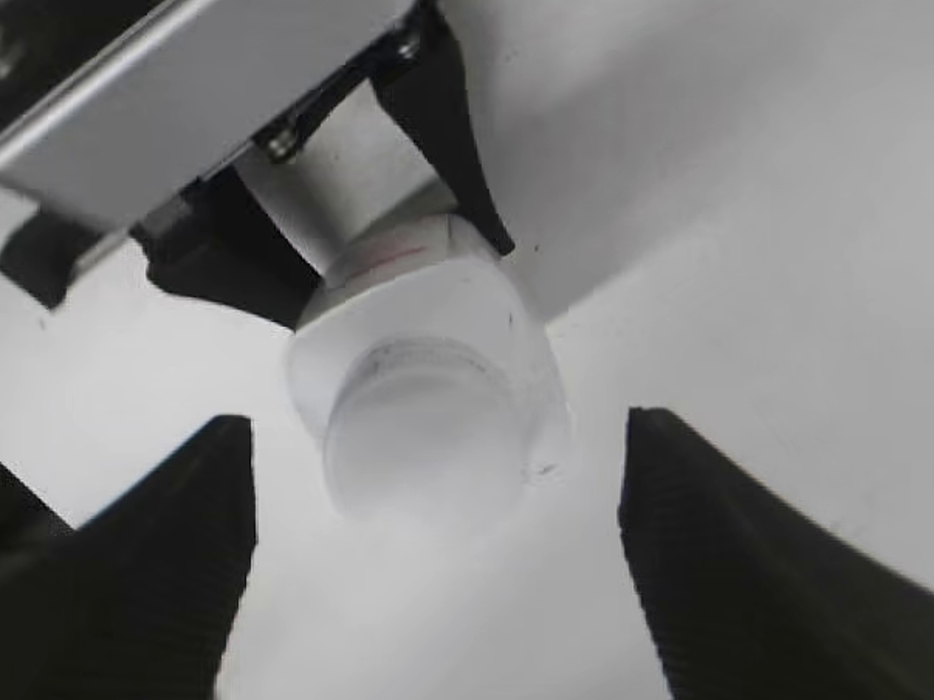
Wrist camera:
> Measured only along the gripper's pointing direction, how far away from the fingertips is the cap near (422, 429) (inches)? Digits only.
1.1
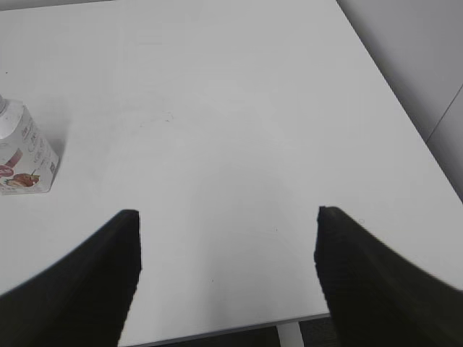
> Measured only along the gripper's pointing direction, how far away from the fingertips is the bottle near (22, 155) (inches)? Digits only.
10.5
